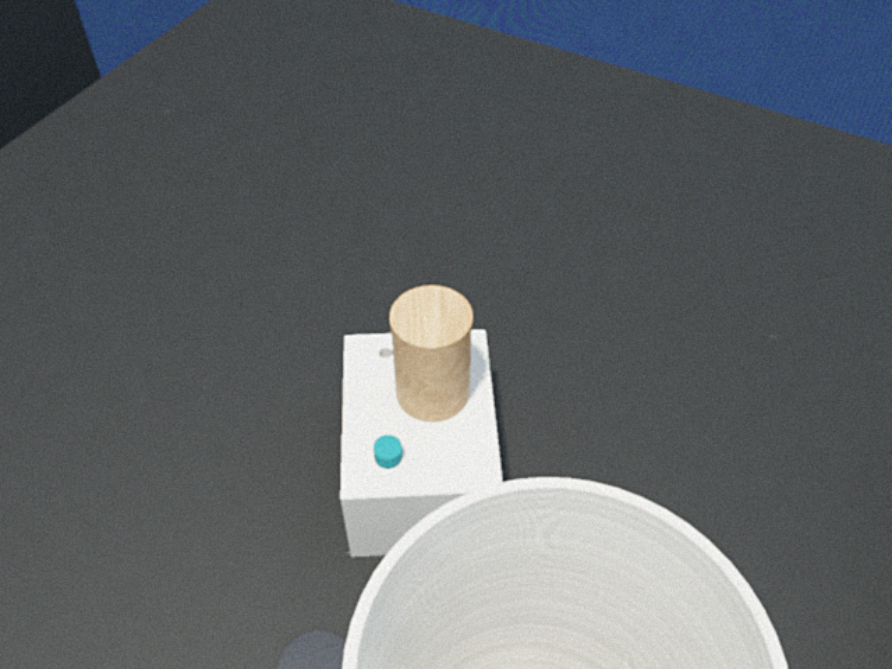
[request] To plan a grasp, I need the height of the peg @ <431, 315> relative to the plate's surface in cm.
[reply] 4
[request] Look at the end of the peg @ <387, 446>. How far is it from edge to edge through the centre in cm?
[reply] 1
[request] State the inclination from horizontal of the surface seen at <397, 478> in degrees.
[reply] 0
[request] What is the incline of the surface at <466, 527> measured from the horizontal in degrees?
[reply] 87
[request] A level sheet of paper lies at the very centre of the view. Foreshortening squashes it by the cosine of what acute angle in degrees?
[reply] 40
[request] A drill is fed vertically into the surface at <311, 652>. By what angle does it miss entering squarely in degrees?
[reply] 0
